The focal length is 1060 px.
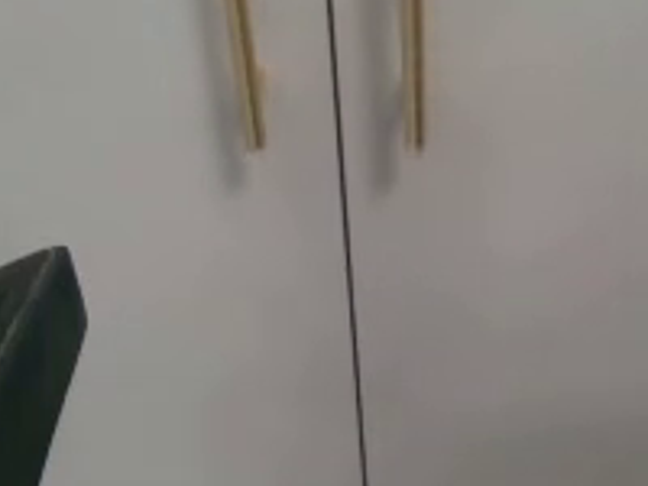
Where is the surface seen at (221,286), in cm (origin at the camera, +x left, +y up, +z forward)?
(6.0, -2.8, 64.6)

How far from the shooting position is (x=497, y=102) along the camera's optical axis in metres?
0.553

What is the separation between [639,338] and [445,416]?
0.471 ft

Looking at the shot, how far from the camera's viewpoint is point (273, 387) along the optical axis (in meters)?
0.702

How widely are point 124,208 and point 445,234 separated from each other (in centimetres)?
18.4

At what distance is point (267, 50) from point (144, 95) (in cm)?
7.0

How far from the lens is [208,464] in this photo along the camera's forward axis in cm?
75.8

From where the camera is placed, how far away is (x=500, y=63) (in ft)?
1.770

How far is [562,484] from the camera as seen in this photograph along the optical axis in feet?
2.487

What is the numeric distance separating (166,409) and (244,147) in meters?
0.226

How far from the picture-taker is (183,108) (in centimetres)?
56.6

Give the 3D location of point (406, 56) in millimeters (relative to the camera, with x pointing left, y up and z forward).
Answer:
(-41, 87, 506)

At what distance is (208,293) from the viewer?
650 millimetres

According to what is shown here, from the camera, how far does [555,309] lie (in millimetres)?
646

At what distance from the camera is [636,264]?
0.620 meters

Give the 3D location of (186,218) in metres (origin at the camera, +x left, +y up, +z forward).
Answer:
(0.077, 0.013, 0.614)
